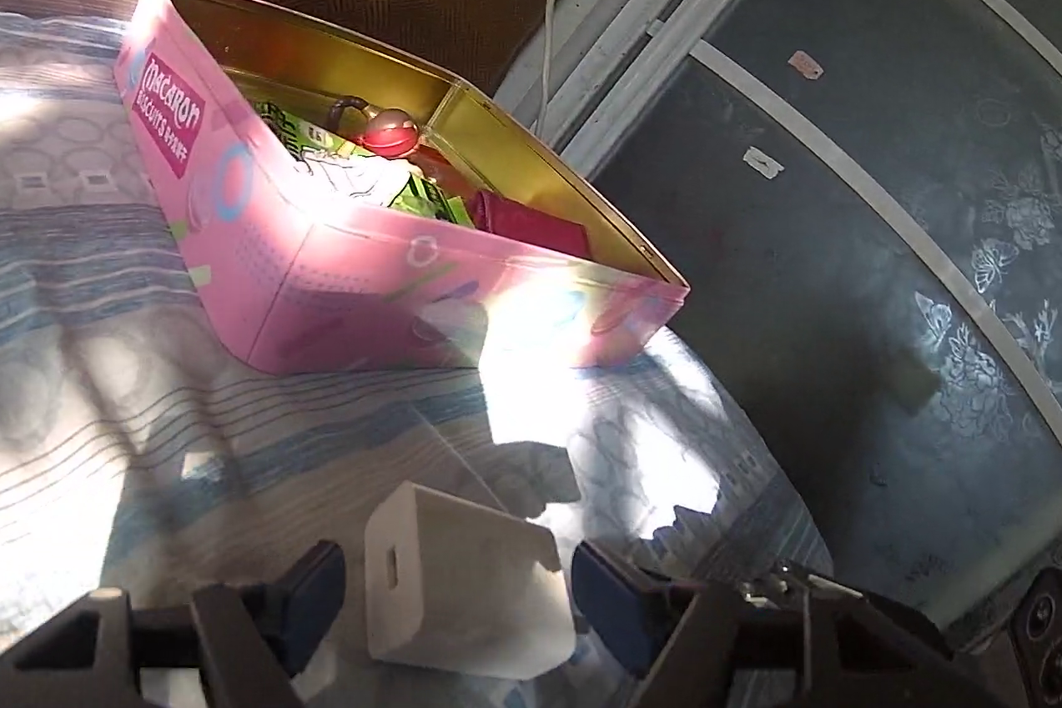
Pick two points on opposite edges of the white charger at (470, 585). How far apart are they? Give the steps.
Physical span ≈ 4.6 cm
Edges: (457, 670), (483, 506)
Apparent span = √((483 - 457)² + (670 - 506)²) = 166 px
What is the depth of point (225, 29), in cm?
36.5
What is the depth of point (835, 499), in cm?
56.0
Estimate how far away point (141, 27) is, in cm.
28.3
